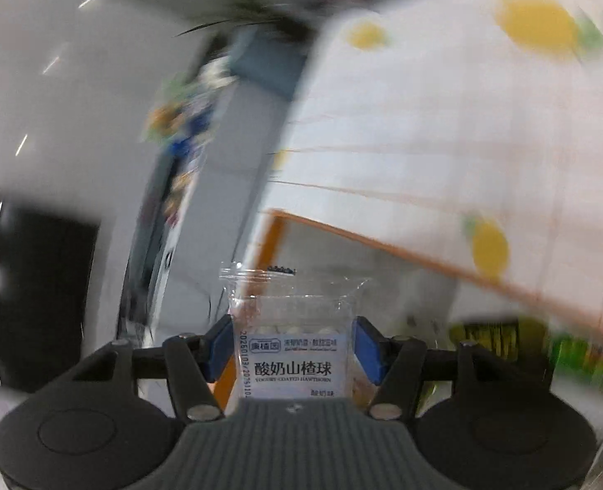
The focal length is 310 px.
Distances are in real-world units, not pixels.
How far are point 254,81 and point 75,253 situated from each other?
3.820 feet

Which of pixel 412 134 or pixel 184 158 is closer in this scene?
pixel 412 134

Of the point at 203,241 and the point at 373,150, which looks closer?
the point at 373,150

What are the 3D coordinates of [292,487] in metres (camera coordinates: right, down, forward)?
(-0.001, 0.040, 0.040)

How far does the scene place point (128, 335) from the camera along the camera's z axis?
58.30 inches

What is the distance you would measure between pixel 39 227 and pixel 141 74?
2.976 feet

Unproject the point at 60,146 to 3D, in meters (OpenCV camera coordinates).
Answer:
(-1.163, -0.487, 1.116)

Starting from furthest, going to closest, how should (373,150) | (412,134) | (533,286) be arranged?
(373,150), (412,134), (533,286)

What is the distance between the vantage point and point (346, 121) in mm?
346

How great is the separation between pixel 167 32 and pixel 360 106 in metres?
1.552

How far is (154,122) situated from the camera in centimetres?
132.7

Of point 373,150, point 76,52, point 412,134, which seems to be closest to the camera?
point 412,134

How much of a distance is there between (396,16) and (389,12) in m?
0.021

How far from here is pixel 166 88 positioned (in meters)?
1.331

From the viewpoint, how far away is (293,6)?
1.565 metres

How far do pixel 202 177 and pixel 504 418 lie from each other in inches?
55.13

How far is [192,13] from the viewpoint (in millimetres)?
1285

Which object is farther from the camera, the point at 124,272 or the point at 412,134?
the point at 124,272

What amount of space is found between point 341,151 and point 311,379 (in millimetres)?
283

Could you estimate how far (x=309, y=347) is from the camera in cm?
11.5

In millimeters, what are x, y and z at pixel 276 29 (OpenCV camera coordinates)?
(-126, -1143, 1362)

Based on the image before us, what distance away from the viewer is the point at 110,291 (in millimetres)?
1414

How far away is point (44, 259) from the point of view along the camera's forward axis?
111.2cm
